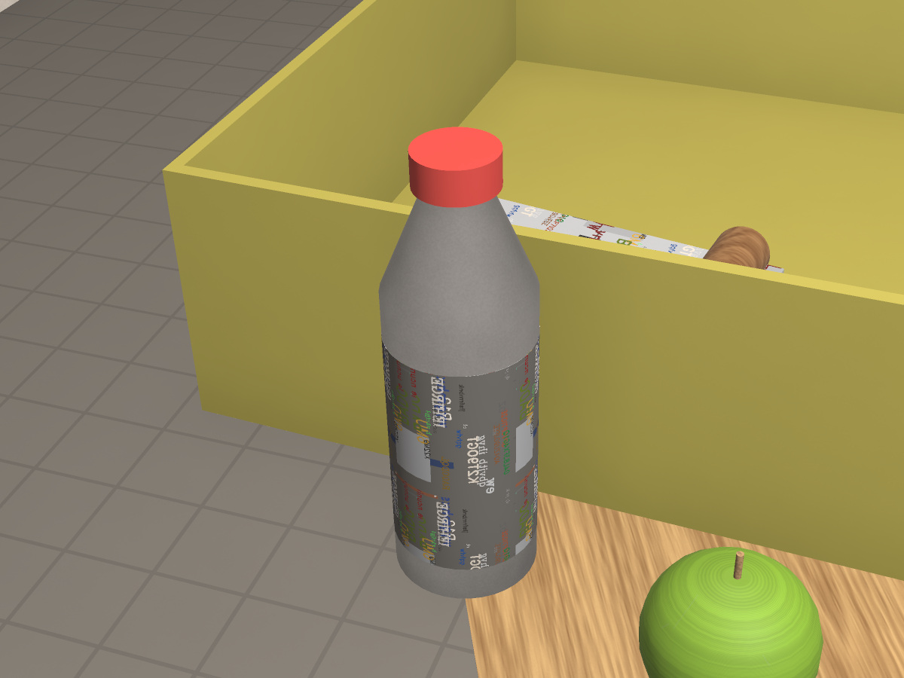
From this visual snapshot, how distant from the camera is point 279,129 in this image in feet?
2.01

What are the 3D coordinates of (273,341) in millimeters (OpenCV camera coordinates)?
(-74, 1, 570)

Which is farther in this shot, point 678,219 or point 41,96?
point 41,96

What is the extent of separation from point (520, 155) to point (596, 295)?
31.2 cm

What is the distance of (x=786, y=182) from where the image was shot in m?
0.76

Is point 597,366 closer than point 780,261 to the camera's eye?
Yes

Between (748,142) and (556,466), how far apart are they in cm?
32.7

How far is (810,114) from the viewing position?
82.7 cm

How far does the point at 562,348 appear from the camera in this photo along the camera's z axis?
1.687ft

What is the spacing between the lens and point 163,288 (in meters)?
0.69

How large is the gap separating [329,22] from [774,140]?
341mm

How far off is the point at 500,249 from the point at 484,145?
0.03 metres

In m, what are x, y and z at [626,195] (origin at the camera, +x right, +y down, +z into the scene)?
(0.095, -0.078, 0.752)

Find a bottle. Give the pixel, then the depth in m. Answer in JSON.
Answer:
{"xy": [461, 374], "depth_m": 0.452}

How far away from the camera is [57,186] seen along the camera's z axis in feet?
2.57

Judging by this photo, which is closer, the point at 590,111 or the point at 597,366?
the point at 597,366

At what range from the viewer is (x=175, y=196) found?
1.792 feet

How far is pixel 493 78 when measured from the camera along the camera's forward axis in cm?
86.7
